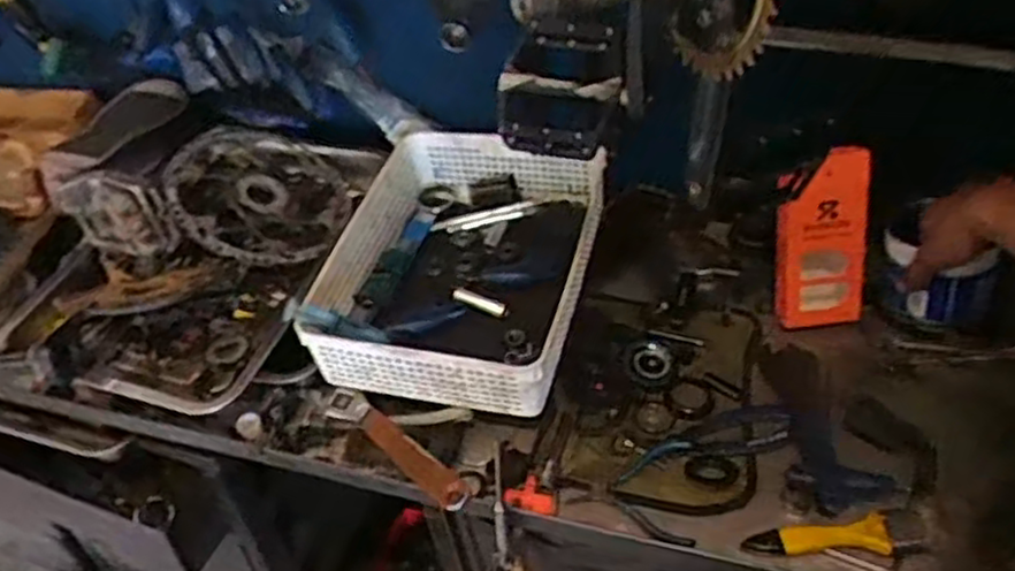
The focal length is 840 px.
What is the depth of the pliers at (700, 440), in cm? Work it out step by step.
Edges: (614, 481), (789, 441)
True span across the view ≈ 16.9 cm
Span in pixels = √((789 − 614)² + (481 − 441)²) = 180 px
Depth = focal length × true span ÷ span in pixels = 840 × 16.9 ÷ 180 = 78.9 cm
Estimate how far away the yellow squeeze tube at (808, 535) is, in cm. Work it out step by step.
Edges: (741, 544), (894, 545)
True span across the view ≈ 12.9 cm
Span in pixels = √((894 − 741)² + (545 − 544)²) = 153 px
Depth = focal length × true span ÷ span in pixels = 840 × 12.9 ÷ 153 = 70.8 cm
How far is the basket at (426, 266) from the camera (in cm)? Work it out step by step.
Edges: (333, 246), (582, 288)
True span across the view ≈ 26.7 cm
Span in pixels = √((582 − 333)² + (288 − 246)²) = 253 px
Depth = focal length × true span ÷ span in pixels = 840 × 26.7 ÷ 253 = 88.6 cm
